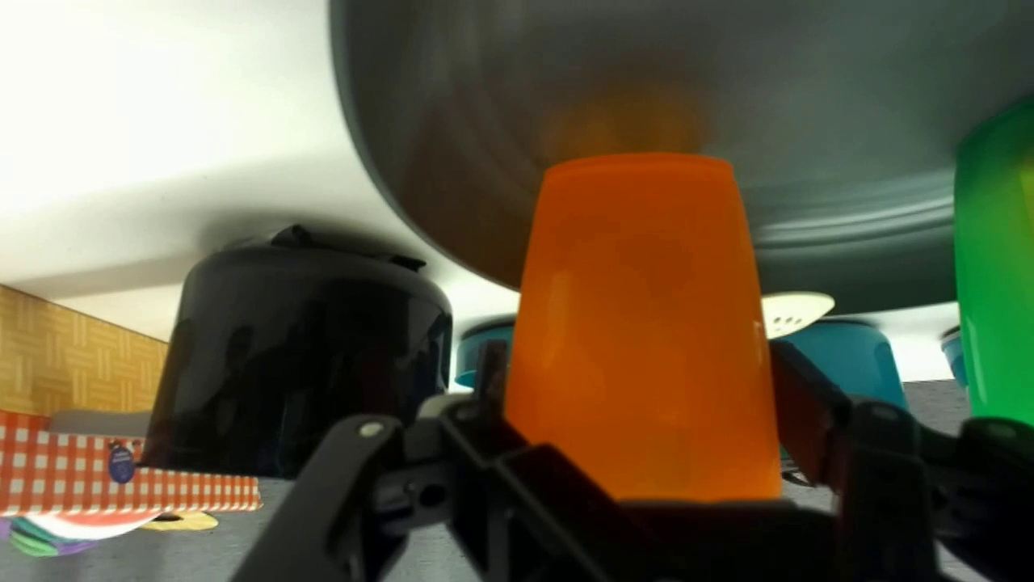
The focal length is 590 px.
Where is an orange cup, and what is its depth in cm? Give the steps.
Position in the image: (642, 323)
Edges: (515, 327), (762, 327)
Size in the image = 762 - 515 = 247 px
Actual size ≈ 6.0 cm
Depth = focal length * actual size / size in the image = 590 * 6.0 / 247 = 14.3 cm
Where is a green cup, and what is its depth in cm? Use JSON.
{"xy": [998, 267], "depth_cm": 14.7}
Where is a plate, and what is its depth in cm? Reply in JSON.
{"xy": [452, 121], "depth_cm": 13.9}
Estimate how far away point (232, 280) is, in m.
0.209
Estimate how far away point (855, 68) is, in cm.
14.1
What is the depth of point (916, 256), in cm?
21.5
